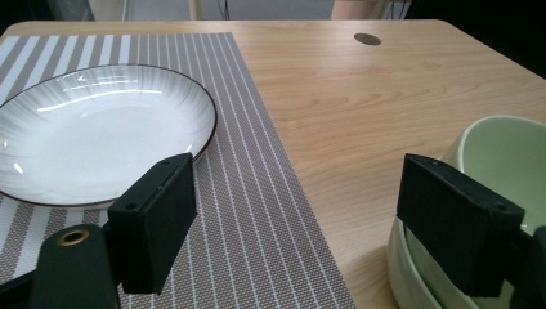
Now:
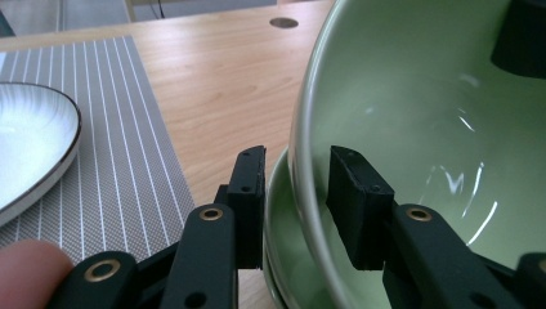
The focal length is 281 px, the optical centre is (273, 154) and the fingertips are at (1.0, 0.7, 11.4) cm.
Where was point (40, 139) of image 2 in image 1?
[174, 118]
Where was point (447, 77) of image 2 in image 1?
out of view
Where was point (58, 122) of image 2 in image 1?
[189, 105]
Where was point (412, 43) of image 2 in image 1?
out of view
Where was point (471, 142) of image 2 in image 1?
out of view
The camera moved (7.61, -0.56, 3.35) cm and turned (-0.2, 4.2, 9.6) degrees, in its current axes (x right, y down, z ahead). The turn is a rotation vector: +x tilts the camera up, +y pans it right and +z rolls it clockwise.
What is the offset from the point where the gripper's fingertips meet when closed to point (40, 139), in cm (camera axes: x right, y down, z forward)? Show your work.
Match in image 1: (174, 118)
Lens distortion: small
Corrected for the turn = (174, 118) rotated by (0.2, -4.2, -9.6) degrees = (145, 135)
Parallax in x = 145 - 40 = 105 px
Pixels from centre = 145 - 273 = -128 px
Depth = (focal length * move right - pixels from centre * move ahead) / parallax = (281 * 7.61 - (-128) * 3.35) / 105 = (2138.41 - (-428.8)) / 105 = 2567.21 / 105 = 24.4 cm
Right of the camera: about -20.5 cm
Down from the camera: about -1.3 cm
From the fingertips = (right, down, depth) - fingertips = (-20.5, -1.3, 24.4) - (1.0, 0.7, 11.4) = (-21.5, -2.0, 13.0) cm
Between the fingers? no
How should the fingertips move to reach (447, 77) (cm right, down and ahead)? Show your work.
Match in image 1: out of view, so can't triangulate
Estimated depth: about 13.7 cm
Right of the camera = (x - centre x) * depth / focal length = (447 - 273) * 13.7 / 281 = 8.5 cm
Down from the camera = (y - centre y) * depth / focal length = (77 - 154) * 13.7 / 281 = -3.8 cm
From the fingertips = (right, down, depth) - fingertips = (8.5, -3.8, 13.7) - (1.0, 0.7, 11.4) = (7.5, -4.5, 2.3) cm
Between the fingers? no
